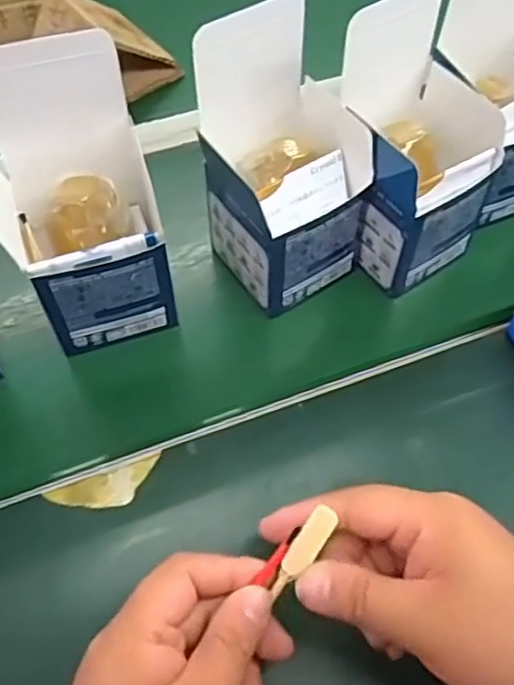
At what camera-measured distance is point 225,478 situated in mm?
408

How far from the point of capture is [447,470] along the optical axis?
40.4cm

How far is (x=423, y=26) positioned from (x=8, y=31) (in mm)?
411

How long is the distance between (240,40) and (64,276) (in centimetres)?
17.3

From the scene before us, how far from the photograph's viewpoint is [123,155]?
0.412 metres

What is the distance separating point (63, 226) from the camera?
16.07 inches

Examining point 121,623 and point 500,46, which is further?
point 500,46

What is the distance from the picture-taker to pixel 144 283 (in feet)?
1.344

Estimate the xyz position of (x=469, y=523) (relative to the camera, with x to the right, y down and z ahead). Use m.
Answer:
(0.094, 0.080, 0.293)

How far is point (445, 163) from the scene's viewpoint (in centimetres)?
45.4

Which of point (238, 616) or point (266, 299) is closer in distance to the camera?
point (238, 616)

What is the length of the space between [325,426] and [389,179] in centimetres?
16.1

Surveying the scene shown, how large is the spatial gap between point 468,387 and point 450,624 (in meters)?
0.182

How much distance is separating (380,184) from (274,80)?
96mm

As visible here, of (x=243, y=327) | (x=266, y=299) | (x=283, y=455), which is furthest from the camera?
(x=243, y=327)

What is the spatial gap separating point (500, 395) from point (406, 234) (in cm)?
12.2

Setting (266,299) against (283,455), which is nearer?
(283,455)

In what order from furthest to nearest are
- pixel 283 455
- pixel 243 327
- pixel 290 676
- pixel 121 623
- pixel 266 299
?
pixel 243 327 > pixel 266 299 > pixel 283 455 > pixel 290 676 > pixel 121 623

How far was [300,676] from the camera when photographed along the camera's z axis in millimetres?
354

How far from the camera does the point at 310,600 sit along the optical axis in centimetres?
29.7

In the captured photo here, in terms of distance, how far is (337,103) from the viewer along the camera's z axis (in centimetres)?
40.1

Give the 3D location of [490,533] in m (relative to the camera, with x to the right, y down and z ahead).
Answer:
(0.104, 0.085, 0.295)

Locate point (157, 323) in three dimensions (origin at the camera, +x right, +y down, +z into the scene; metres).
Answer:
(-0.069, -0.014, 0.454)
